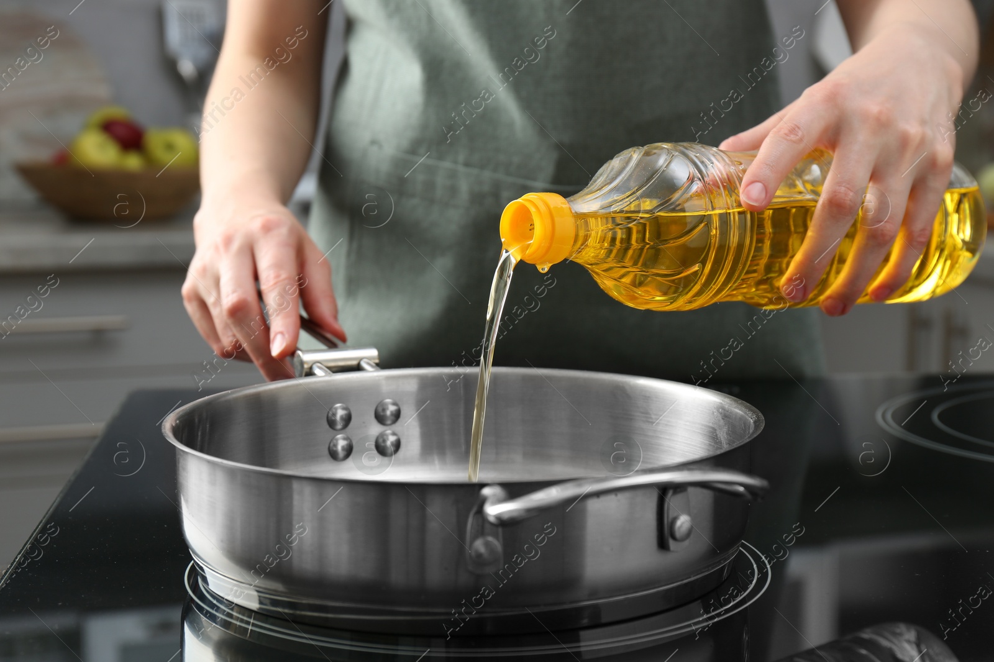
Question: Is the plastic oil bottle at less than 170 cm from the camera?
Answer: Yes

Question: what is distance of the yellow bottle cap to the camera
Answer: 74 cm

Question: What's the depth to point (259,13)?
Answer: 113 cm

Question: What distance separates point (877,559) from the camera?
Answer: 73 cm

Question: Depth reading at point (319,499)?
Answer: 62 cm

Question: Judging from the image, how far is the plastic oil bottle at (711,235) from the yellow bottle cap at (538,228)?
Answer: 12 cm

